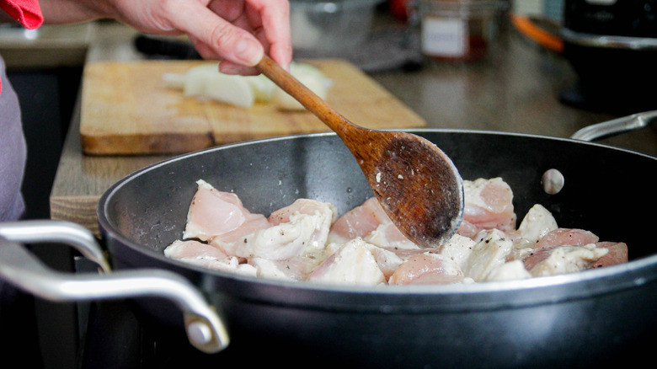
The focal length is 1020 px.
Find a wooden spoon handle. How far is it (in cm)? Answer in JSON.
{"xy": [305, 96], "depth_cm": 77.3}
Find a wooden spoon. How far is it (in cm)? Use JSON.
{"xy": [392, 167], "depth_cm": 73.4}
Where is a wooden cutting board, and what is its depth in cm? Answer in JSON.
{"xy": [204, 125], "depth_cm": 98.1}
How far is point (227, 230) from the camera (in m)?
0.75
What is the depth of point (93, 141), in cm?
92.5
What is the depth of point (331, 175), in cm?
80.8
